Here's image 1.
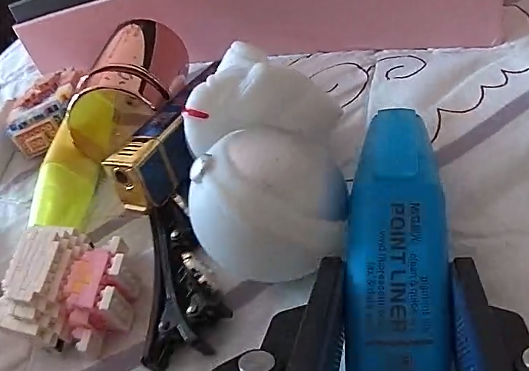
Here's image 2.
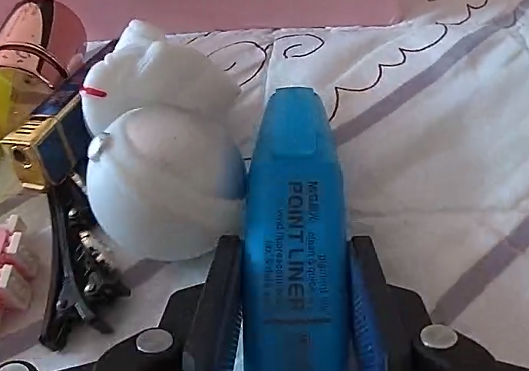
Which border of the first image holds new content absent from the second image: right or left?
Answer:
Left
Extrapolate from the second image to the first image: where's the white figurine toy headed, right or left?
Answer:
Right
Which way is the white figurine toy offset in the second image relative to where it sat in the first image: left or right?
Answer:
Left
